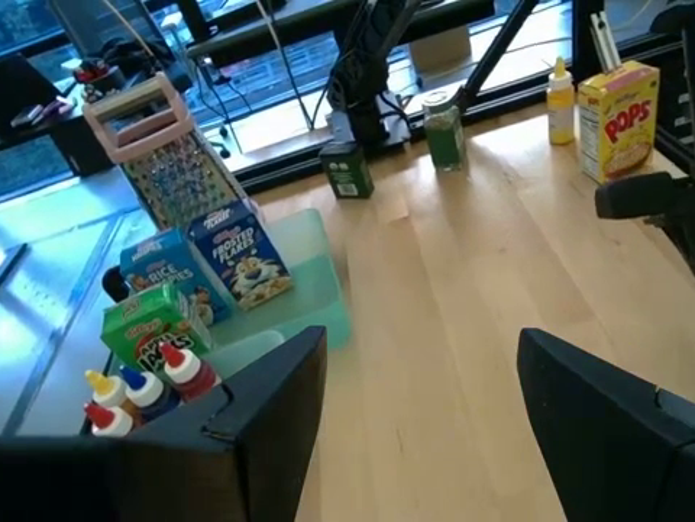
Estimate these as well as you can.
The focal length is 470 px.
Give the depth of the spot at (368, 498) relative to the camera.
approximately 37.9 cm
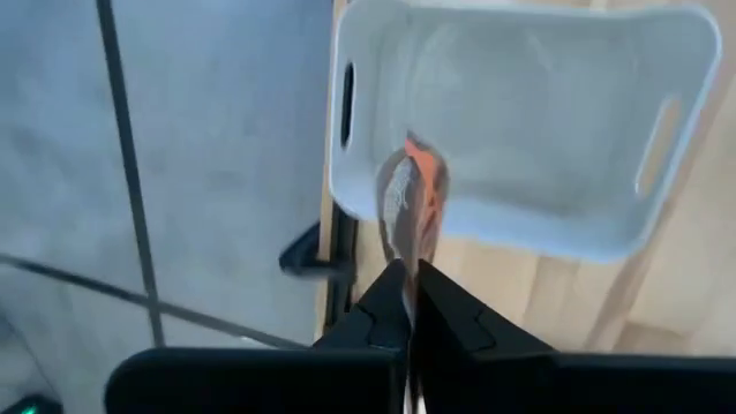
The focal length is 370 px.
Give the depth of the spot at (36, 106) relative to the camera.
approximately 157.2 cm
